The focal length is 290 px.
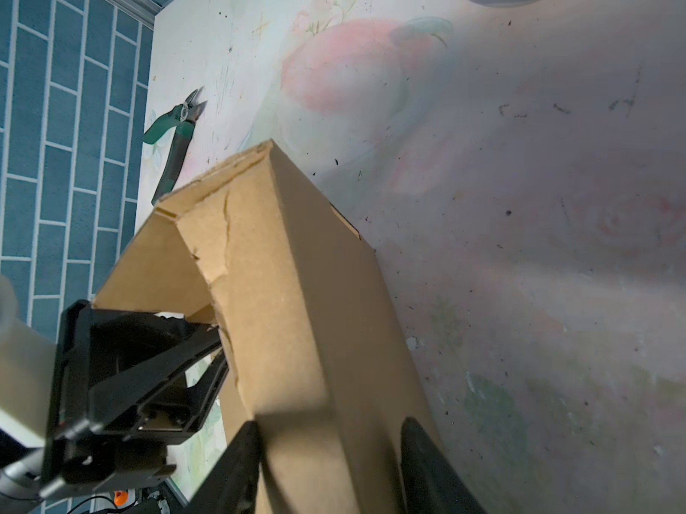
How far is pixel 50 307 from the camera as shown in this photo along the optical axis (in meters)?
0.50

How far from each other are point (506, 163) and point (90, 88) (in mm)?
701

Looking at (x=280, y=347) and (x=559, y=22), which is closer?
(x=280, y=347)

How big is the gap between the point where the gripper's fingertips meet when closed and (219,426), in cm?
33.0

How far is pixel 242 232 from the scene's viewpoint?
9.9 cm

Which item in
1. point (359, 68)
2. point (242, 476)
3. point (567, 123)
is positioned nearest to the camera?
point (242, 476)

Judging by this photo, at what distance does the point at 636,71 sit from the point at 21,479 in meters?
0.39

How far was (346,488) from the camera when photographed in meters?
0.07

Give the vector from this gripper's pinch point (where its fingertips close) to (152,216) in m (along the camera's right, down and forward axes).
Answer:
(-0.073, -0.069, 0.021)

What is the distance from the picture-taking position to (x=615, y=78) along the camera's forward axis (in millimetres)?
170

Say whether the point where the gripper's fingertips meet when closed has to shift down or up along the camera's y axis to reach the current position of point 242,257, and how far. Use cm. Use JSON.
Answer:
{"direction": "up", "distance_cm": 5.3}

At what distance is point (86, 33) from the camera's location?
505mm

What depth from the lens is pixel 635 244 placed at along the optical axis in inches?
6.33

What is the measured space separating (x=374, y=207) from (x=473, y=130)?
86 millimetres

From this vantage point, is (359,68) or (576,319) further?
(359,68)

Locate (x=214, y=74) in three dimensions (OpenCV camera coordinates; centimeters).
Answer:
(-18.2, -24.0, 40.4)

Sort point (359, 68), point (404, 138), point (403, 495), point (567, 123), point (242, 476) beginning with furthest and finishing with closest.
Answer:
point (359, 68), point (404, 138), point (567, 123), point (403, 495), point (242, 476)

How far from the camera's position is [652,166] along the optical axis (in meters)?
0.16

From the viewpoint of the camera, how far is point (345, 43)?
0.28 m

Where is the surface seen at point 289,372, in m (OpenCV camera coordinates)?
(-0.016, 0.032, 0.085)

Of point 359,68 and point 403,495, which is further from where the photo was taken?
point 359,68

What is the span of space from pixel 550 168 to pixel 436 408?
16.2 centimetres

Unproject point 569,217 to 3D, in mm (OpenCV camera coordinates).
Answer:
(129, -21, 176)

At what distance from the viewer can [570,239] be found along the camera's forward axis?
17.5 cm

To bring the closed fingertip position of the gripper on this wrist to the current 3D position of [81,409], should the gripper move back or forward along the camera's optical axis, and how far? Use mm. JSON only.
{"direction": "forward", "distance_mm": 31}

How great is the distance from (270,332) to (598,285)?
7.06 inches

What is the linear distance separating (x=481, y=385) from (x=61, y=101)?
2.429 feet
